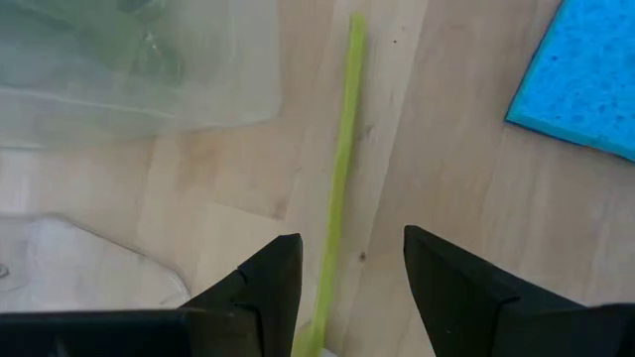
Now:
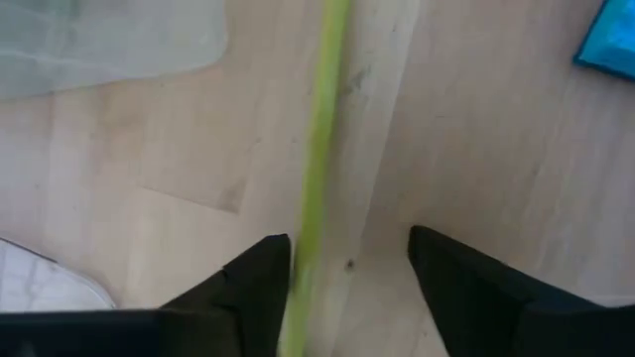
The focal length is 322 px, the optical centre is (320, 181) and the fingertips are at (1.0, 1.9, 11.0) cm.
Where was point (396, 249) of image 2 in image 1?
[395, 245]
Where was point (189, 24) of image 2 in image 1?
[255, 93]
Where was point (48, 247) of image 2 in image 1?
[139, 245]
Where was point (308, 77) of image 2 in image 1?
[334, 129]
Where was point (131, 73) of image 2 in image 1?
[212, 124]
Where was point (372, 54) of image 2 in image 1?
[377, 114]
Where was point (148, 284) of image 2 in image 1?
[211, 272]
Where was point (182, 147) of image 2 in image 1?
[244, 174]
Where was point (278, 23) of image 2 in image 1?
[315, 95]
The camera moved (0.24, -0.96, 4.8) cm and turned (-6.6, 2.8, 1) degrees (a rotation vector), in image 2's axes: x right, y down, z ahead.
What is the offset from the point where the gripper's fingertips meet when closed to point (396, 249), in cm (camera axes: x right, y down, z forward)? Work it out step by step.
Match in image 1: (395, 245)
Lens distortion: small
Without the rotation = (395, 245) rotated by (6.6, -2.8, -1) degrees = (378, 206)
Parallax in y = 206 - 249 = -43 px
Pixels from centre = 206 - 181 = 25 px
Depth = (focal length * move down - pixels from centre * move ahead) / parallax = (322 * (-0.96) - 25 * 4.8) / (-43) = (-309.12 - 120) / (-43) = -429.12 / (-43) = 10.0 cm
Right of the camera = (x - centre x) * depth / focal length = (396 - 320) * 10.0 / 322 = 2.4 cm
Down from the camera = (y - centre y) * depth / focal length = (249 - 181) * 10.0 / 322 = 2.1 cm
From the fingertips = (right, down, depth) - fingertips = (2.4, 2.1, 10.0) - (1.0, 1.9, 11.0) = (1.4, 0.2, -1.0) cm
Between the fingers? yes
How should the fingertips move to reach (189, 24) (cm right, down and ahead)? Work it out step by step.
Match in image 1: (255, 93)
Lens distortion: small
Without the rotation = (255, 93) rotated by (6.6, -2.8, -1) degrees = (234, 52)
Parallax in x = 234 - 189 = 45 px
Pixels from centre = 234 - 320 = -86 px
Depth = (focal length * move right - pixels from centre * move ahead) / parallax = (322 * 0.24 - (-86) * 4.8) / 45 = (77.28 - (-412.8)) / 45 = 490.08 / 45 = 10.9 cm
Right of the camera = (x - centre x) * depth / focal length = (189 - 320) * 10.9 / 322 = -4.4 cm
Down from the camera = (y - centre y) * depth / focal length = (24 - 181) * 10.9 / 322 = -5.3 cm
From the fingertips = (right, down, depth) - fingertips = (-4.4, -5.3, 10.9) - (1.0, 1.9, 11.0) = (-5.4, -7.2, -0.1) cm
Between the fingers? no
